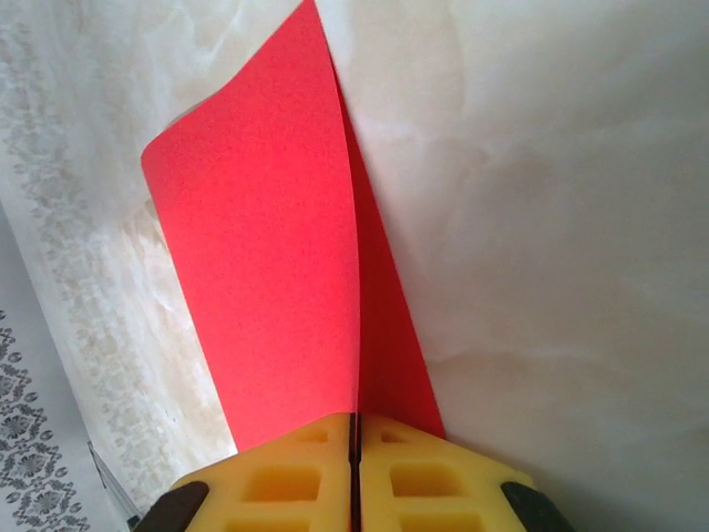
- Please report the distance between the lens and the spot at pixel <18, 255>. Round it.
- 56 cm
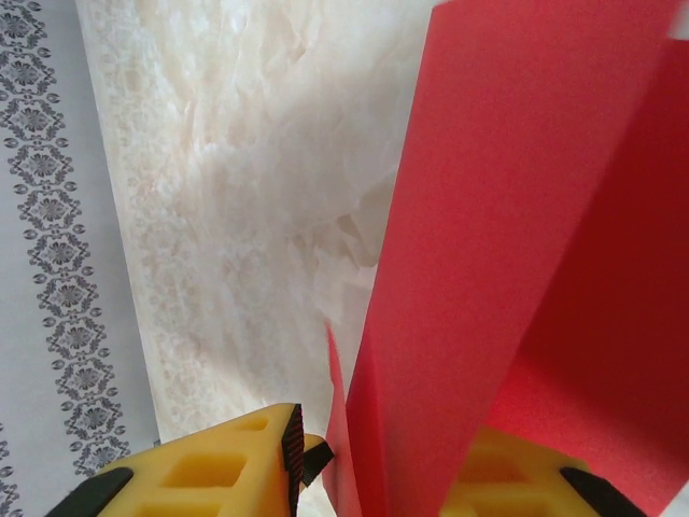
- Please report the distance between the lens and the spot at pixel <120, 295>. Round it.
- 61 cm
